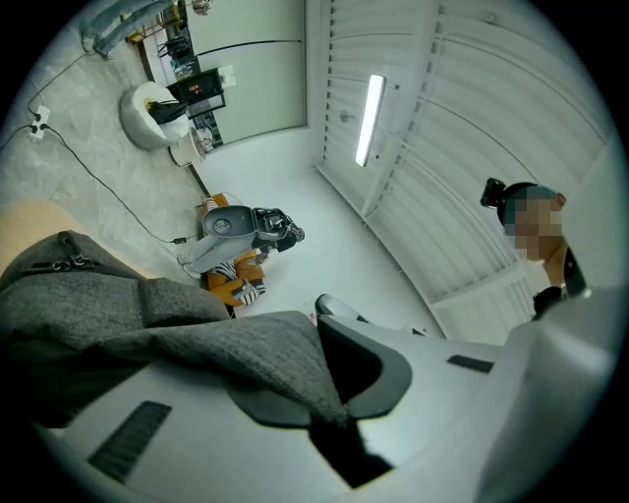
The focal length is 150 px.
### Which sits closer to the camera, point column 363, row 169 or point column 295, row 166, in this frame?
point column 363, row 169

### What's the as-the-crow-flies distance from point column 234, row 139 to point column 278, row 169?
1.07 m

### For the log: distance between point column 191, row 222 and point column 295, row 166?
2.37 m

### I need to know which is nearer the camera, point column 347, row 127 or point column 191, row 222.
point column 191, row 222

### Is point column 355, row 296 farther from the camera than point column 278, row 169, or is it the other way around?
point column 278, row 169

